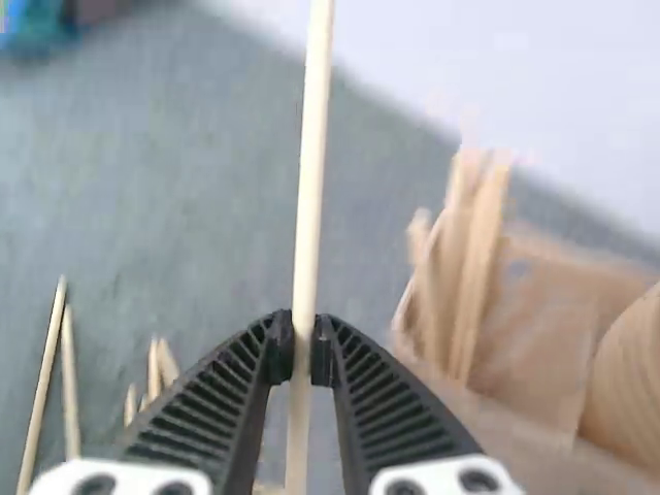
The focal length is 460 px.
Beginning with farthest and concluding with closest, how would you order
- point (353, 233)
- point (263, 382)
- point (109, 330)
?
point (353, 233) > point (109, 330) > point (263, 382)

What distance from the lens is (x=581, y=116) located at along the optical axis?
15.04 inches

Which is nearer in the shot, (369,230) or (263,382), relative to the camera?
(263,382)

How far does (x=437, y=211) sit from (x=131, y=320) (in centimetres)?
24.0

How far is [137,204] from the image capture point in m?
0.35

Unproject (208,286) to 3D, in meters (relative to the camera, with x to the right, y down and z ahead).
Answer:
(-0.092, 0.027, 0.325)

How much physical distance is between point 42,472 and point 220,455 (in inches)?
9.63

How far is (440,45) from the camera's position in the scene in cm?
40.7

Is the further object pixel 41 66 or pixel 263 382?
pixel 41 66

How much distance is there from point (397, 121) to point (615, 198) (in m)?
0.20

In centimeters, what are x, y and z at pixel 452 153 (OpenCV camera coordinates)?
(9.9, -8.4, 41.1)

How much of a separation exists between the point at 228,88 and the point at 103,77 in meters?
0.11

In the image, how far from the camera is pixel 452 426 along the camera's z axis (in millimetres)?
88

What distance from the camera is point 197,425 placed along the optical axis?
88 millimetres

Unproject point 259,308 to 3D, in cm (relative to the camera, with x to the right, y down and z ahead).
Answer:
(-5.5, 4.2, 32.0)

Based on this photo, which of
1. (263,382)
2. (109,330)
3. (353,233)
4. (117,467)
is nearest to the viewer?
(117,467)

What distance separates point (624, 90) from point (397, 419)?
0.36m

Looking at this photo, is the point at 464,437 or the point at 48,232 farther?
the point at 48,232

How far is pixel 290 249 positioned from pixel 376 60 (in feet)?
0.73

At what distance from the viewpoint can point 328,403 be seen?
292 millimetres

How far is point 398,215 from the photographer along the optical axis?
372mm

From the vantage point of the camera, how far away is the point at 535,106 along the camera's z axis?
39.8 cm

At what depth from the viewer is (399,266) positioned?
0.35m
